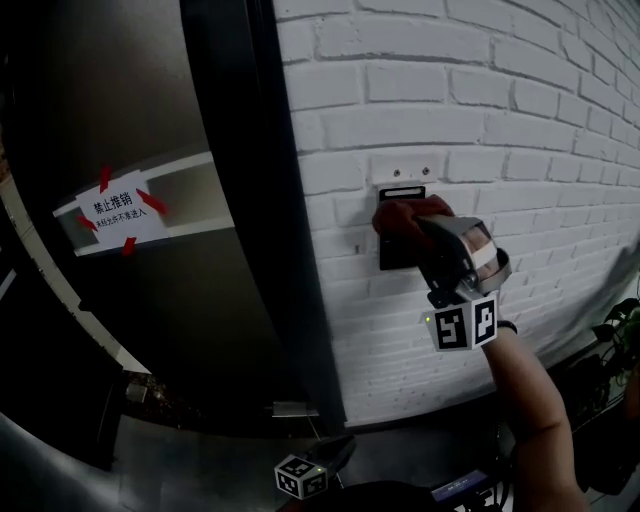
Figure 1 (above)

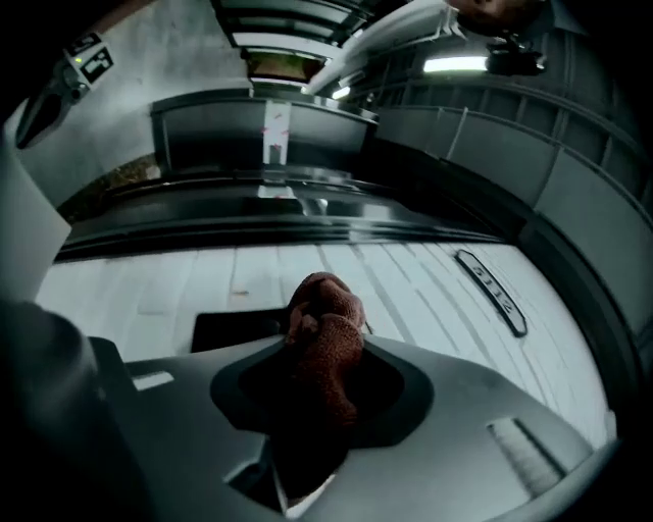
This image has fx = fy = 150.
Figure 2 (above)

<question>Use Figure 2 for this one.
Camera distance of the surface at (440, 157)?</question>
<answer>1347 mm</answer>
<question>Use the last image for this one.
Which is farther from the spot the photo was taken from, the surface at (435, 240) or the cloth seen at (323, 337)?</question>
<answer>the surface at (435, 240)</answer>
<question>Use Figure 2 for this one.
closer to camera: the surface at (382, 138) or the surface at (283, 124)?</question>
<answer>the surface at (283, 124)</answer>
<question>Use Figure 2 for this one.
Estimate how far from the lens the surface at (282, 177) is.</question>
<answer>996 mm</answer>
